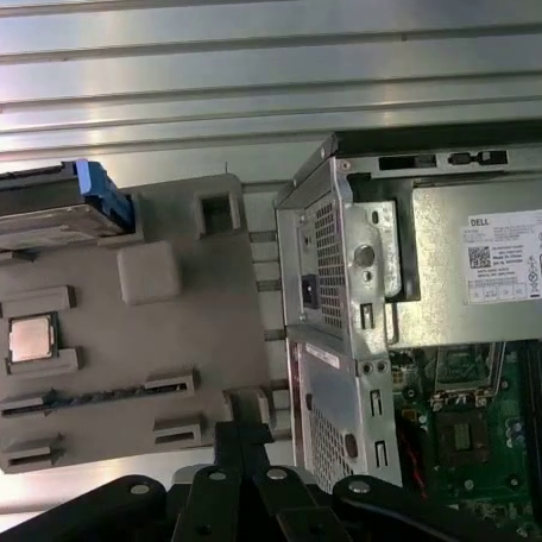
Input: How wide is the processor chip at column 30, row 334, so I know how far to open the claw? Spell it out.
Output: Three centimetres.
